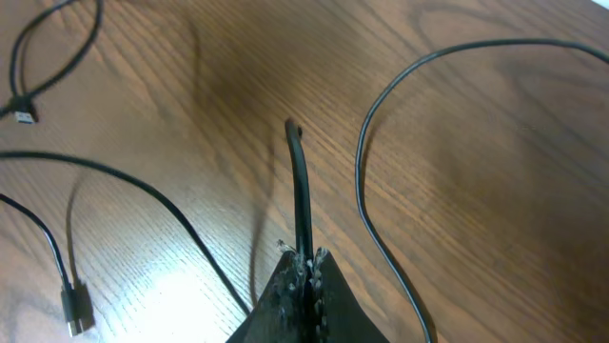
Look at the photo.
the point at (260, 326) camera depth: 5.6 centimeters
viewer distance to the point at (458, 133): 27.6 centimeters
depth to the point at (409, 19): 30.4 centimeters
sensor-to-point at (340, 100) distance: 29.4 centimeters
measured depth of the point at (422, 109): 28.4 centimeters
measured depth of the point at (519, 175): 26.4 centimeters
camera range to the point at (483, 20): 29.6 centimeters
